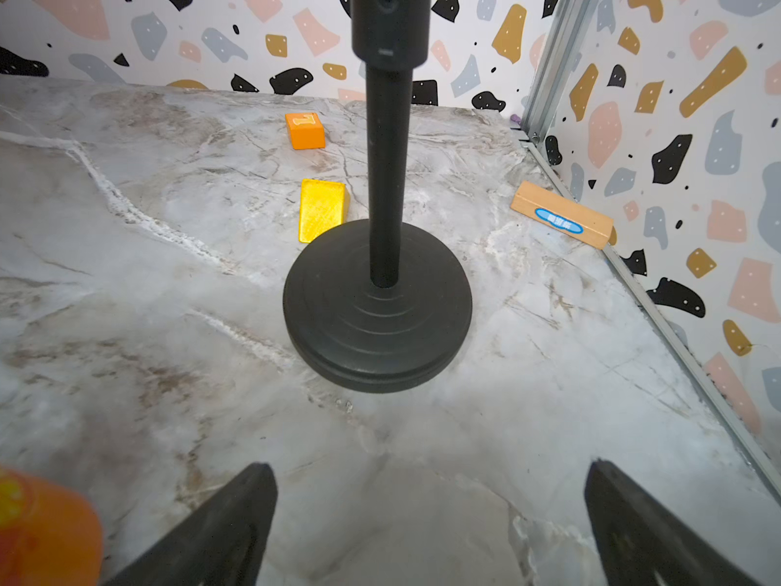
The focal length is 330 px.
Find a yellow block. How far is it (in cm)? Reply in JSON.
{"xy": [323, 198], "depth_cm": 23.0}
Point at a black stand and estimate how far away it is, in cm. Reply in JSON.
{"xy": [376, 291], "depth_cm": 18.7}
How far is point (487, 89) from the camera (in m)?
0.43
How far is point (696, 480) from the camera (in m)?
0.17
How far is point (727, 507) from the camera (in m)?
0.17
